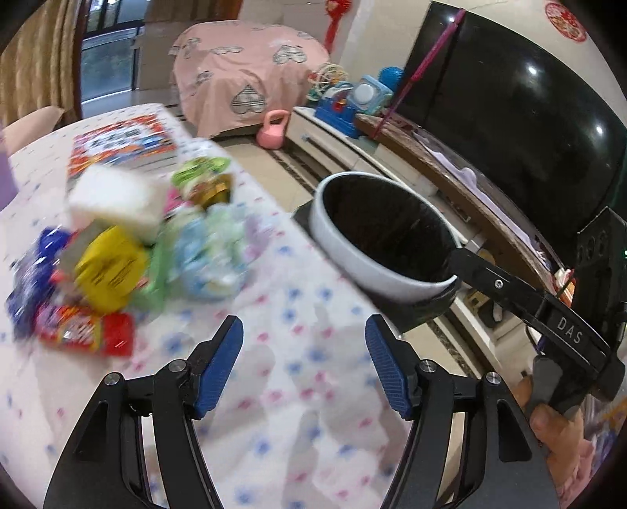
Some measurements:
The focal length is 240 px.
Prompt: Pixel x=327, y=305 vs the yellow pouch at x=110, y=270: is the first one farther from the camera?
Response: Yes.

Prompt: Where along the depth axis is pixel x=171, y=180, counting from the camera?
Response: ~25.7cm.

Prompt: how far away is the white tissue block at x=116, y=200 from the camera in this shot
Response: ~12.9cm.

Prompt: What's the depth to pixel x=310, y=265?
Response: ~22.4cm.

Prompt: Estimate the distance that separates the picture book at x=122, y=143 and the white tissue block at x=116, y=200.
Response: ~21.4cm.

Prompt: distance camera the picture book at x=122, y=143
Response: ~24.7cm.

